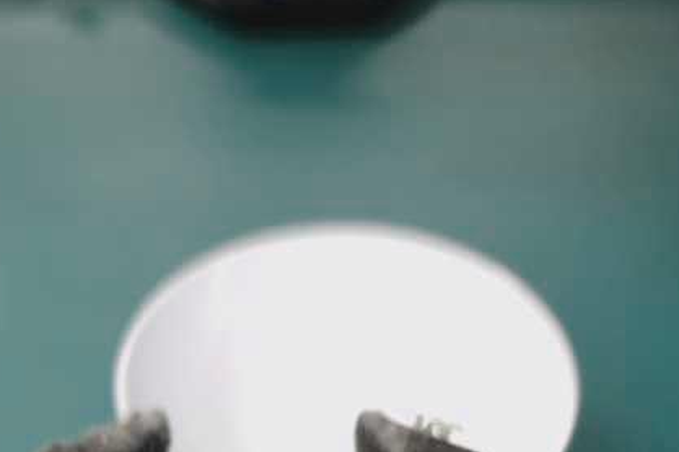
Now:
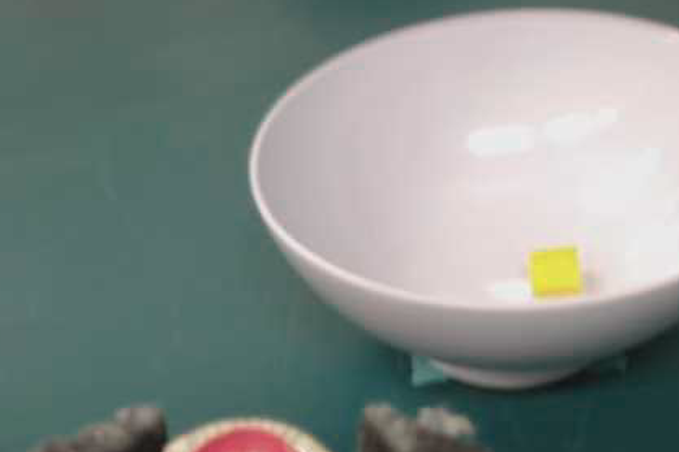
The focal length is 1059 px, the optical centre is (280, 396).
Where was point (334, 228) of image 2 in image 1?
[199, 414]
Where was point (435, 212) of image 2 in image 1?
[293, 394]
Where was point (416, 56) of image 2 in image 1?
[287, 255]
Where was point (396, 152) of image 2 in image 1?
[263, 338]
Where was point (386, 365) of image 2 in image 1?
out of view
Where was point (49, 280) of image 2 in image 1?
out of view
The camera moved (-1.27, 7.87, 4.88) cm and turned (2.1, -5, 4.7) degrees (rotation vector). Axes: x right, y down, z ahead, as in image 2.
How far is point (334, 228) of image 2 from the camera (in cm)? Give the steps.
In image 1: (199, 414)
Lens distortion: small
Without the rotation = (199, 414) rotated by (-2.1, 5, -4.7) degrees = (295, 456)
Shift in y = 456 - 228 = 228 px
Pixels from centre = 456 - 396 = 60 px
Depth = (focal length × move down - pixels from centre × move ahead) / shift = (1059 × 7.87 - 60 × 4.88) / 228 = (8334.33 - 292.8) / 228 = 8041.53 / 228 = 35.3 cm
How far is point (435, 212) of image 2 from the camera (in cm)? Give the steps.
In image 1: (293, 394)
Lens distortion: small
Without the rotation = (293, 394) rotated by (-2.1, 5, -4.7) degrees = (387, 428)
Shift in y = 428 - 212 = 216 px
Pixels from centre = 428 - 396 = 32 px
Depth = (focal length × move down - pixels from centre × move ahead) / shift = (1059 × 7.87 - 32 × 4.88) / 216 = (8334.33 - 156.16) / 216 = 8178.17 / 216 = 37.9 cm
